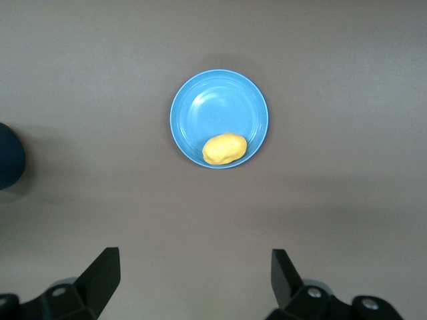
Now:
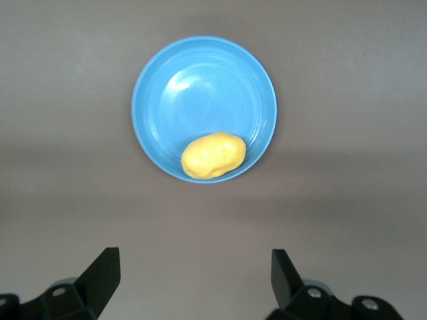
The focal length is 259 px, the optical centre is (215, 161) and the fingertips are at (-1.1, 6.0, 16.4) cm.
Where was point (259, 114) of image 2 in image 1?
[256, 120]
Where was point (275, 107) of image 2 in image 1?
[267, 116]
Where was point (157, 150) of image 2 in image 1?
[185, 144]
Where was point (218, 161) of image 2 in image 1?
[228, 151]
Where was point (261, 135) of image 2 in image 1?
[257, 135]
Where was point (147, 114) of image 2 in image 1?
[179, 119]
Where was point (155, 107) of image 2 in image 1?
[185, 115]
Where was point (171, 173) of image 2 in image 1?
[194, 160]
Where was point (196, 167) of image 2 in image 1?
[213, 155]
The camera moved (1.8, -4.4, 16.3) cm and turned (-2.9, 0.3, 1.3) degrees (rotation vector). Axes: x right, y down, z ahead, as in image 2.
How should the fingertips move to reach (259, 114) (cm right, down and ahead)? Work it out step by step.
Match in image 1: (256, 120)
Lens distortion: small
With the camera's turn undone = (256, 120) rotated by (2.9, -0.3, -1.3) degrees = (254, 106)
Shift in y = 106 - 114 = -8 px, too small to triangulate
Estimated depth ≈ 36.9 cm
Right of the camera = (x - centre x) · depth / focal length = (259 - 215) · 36.9 / 259 = 6.3 cm
Down from the camera = (y - centre y) · depth / focal length = (114 - 161) · 36.9 / 259 = -6.7 cm
From the fingertips = (right, down, depth) - fingertips = (6.3, -6.7, 36.9) - (-1.1, 6.0, 16.4) = (7.4, -12.7, 20.5) cm
Is that point where the fingertips would close? no
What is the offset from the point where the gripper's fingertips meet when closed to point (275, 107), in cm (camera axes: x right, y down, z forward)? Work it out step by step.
Match in image 1: (267, 116)
Lens distortion: small
With the camera's turn undone = (267, 116) rotated by (2.9, -0.3, -1.3) degrees = (265, 101)
Shift in x = 265 - 275 = -10 px
Pixels from centre = 265 - 215 = 50 px
Depth = (focal length · move right - pixels from centre · move ahead) / shift = (259 · 1.8 - 50 · 16.3) / (-10) = (466.2 - 815) / (-10) = -348.8 / (-10) = 34.9 cm
Right of the camera = (x - centre x) · depth / focal length = (275 - 215) · 34.9 / 259 = 8.1 cm
Down from the camera = (y - centre y) · depth / focal length = (107 - 161) · 34.9 / 259 = -7.3 cm
From the fingertips = (right, down, depth) - fingertips = (8.1, -7.3, 34.9) - (-1.1, 6.0, 16.4) = (9.2, -13.3, 18.5) cm
Is that point where the fingertips would close? no
